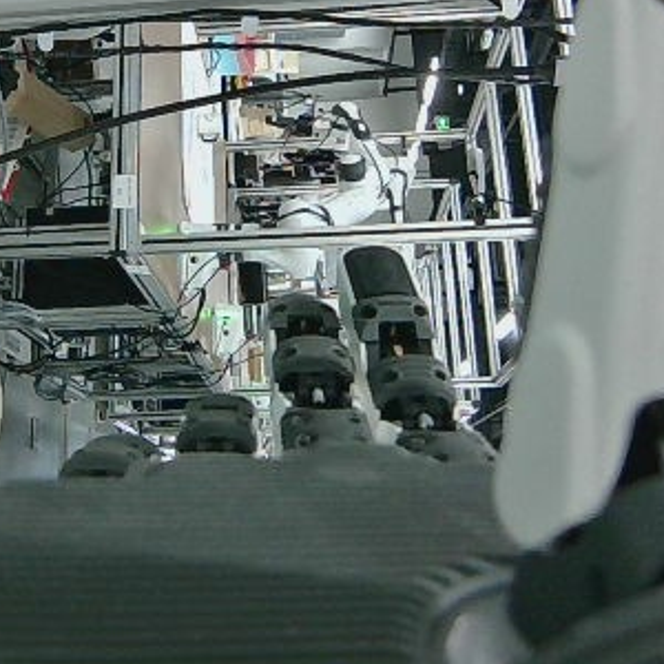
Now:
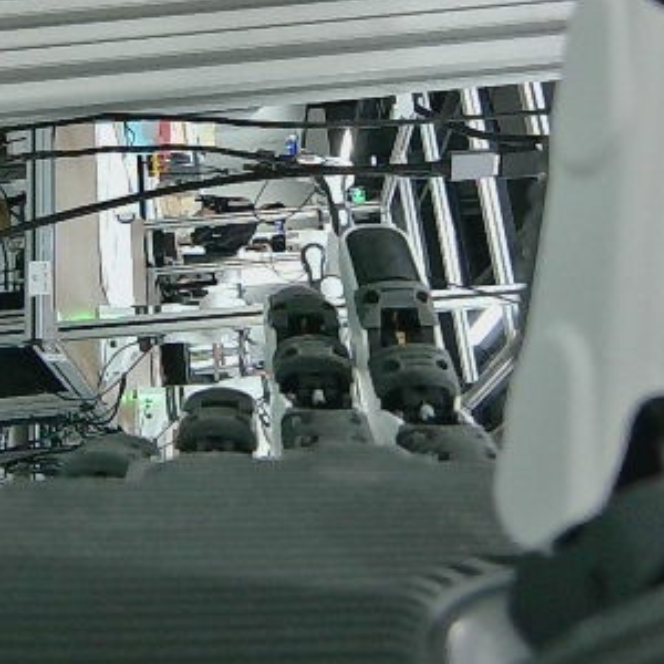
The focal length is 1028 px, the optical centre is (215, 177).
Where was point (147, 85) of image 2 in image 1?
out of view
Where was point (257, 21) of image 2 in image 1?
out of view
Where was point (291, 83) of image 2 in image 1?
out of view
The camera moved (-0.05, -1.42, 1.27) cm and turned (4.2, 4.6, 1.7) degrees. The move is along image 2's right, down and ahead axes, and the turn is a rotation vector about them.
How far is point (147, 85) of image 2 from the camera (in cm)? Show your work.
In image 1: out of view, so can't triangulate
Depth ≈ 50.3 cm
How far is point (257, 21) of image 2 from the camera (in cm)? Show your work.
In image 1: out of view, so can't triangulate
Depth ≈ 51.0 cm
